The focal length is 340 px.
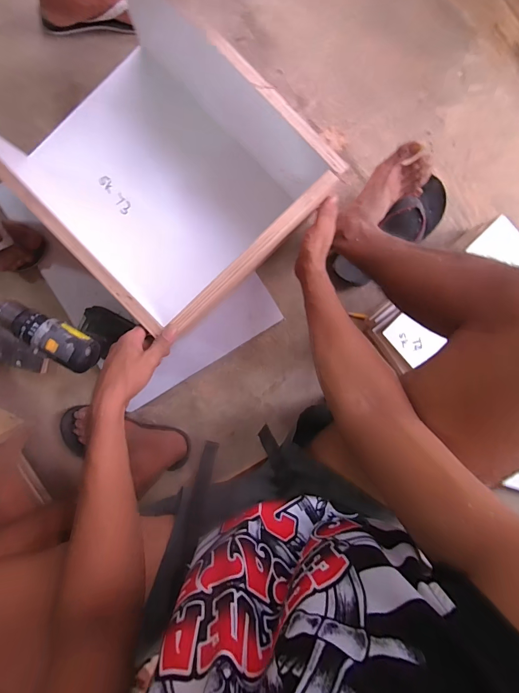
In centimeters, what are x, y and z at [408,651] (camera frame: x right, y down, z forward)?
(8.2, 16.8, 21.8)

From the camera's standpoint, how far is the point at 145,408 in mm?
709

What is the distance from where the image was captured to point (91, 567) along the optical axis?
1.161 ft

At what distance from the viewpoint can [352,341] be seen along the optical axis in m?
0.448

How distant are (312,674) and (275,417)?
520 mm

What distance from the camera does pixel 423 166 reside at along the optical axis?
59.8 centimetres

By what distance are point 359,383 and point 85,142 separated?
0.667 metres

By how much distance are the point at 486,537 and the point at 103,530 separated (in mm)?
346

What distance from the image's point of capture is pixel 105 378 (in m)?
0.406

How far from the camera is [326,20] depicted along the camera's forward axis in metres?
0.644

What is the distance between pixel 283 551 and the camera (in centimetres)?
37.9

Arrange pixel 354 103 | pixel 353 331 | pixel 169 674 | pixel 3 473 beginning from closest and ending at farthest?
pixel 169 674
pixel 353 331
pixel 3 473
pixel 354 103

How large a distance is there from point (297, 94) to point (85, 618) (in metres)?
0.883

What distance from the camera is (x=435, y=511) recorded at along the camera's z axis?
279mm

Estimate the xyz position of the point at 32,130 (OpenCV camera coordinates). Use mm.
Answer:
(-470, -449, 620)

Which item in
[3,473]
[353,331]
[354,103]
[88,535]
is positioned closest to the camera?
[88,535]

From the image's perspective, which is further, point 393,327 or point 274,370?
point 274,370

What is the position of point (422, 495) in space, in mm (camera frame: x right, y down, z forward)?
(127, 114, 293)

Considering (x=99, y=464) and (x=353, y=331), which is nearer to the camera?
(x=99, y=464)

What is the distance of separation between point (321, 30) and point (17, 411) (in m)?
1.019

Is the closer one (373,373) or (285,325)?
(373,373)

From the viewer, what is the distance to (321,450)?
512 millimetres

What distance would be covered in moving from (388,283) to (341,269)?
0.190m
